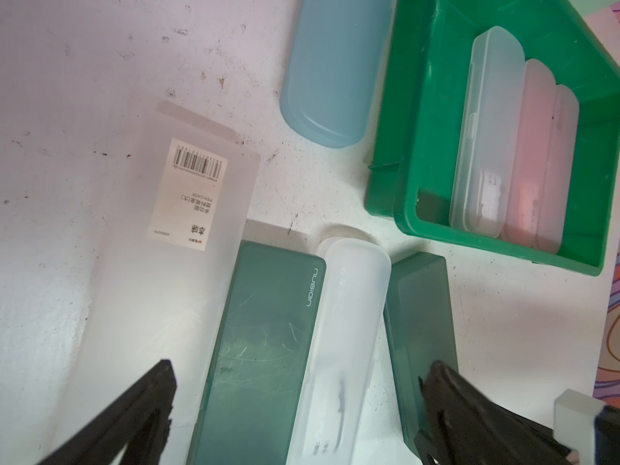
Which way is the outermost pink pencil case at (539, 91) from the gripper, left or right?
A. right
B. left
A.

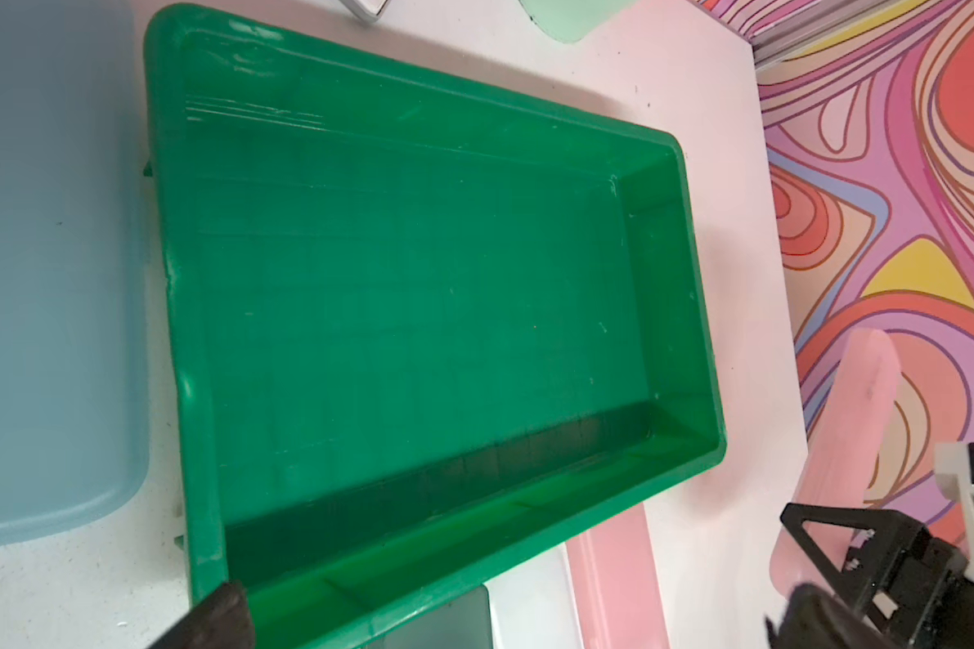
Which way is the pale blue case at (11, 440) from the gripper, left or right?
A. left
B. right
A.

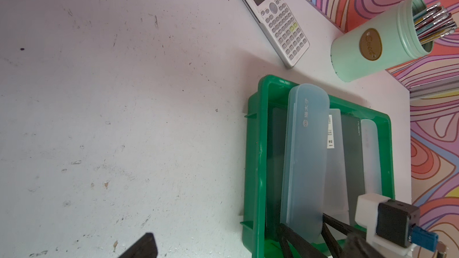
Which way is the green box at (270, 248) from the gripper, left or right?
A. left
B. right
B.

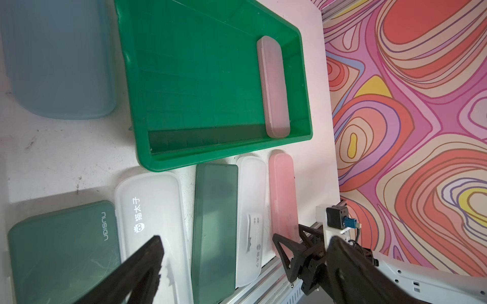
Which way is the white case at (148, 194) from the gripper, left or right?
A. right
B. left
B.

